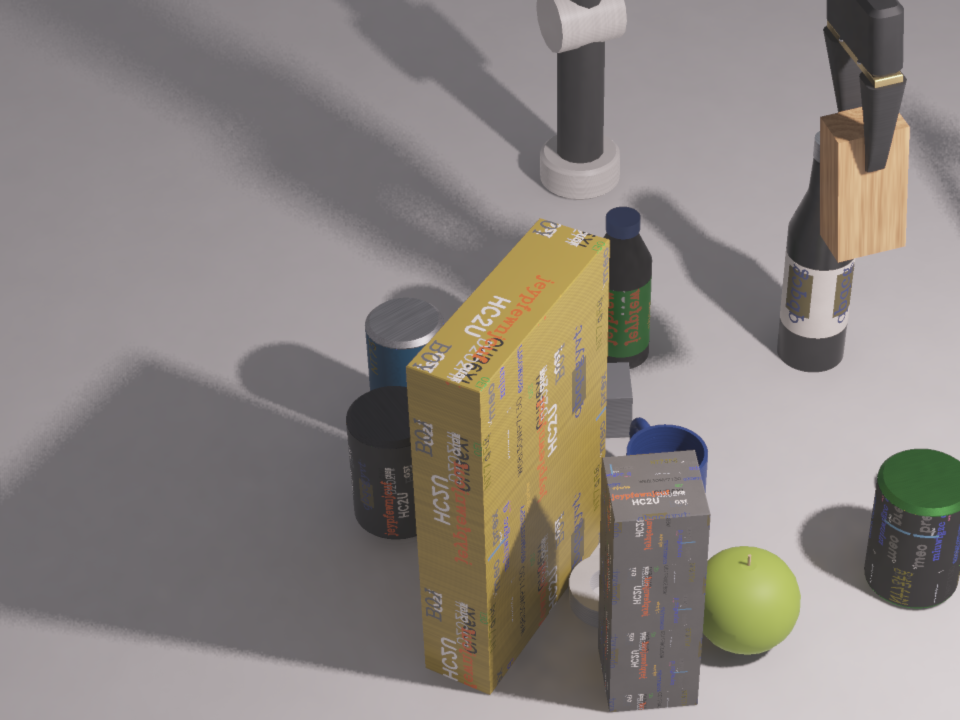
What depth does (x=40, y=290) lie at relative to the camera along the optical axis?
1.910 m

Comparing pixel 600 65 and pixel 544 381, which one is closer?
pixel 544 381

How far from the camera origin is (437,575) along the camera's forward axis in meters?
1.461

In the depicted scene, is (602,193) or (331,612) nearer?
(331,612)

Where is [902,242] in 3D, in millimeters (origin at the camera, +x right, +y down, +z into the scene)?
(317, -88, 1504)

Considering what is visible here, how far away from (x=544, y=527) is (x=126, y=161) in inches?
30.45

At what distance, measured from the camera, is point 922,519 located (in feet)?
4.940

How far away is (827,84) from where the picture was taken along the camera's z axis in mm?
2148

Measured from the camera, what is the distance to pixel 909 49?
86.49 inches

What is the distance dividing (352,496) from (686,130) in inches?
24.63

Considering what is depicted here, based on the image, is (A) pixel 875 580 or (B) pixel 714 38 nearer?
(A) pixel 875 580

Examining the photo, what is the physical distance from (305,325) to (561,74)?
34.9 centimetres

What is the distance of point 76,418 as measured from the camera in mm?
1770

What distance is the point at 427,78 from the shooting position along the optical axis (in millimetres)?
2177

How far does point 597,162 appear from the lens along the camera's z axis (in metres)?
1.987

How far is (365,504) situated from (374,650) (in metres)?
0.130

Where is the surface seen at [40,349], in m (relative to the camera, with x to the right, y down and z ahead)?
(-0.404, -0.010, 1.843)
